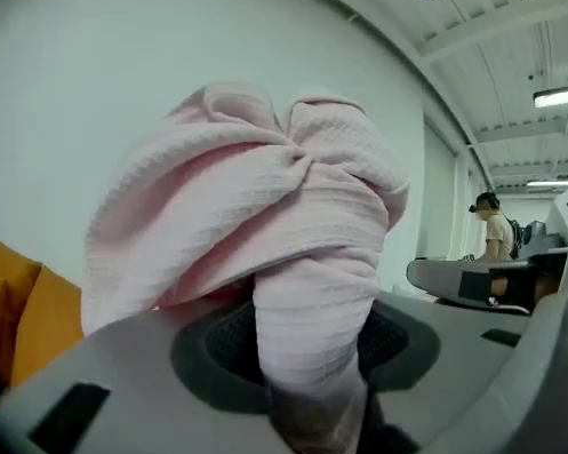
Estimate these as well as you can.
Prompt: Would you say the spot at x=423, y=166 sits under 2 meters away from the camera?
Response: yes

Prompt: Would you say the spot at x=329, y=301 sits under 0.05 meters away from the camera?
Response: no

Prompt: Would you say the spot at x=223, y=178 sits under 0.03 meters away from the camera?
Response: no

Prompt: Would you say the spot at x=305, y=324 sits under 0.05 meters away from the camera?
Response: no

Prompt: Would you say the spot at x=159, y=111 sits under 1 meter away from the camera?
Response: yes

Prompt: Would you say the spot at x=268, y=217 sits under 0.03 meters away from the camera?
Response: no

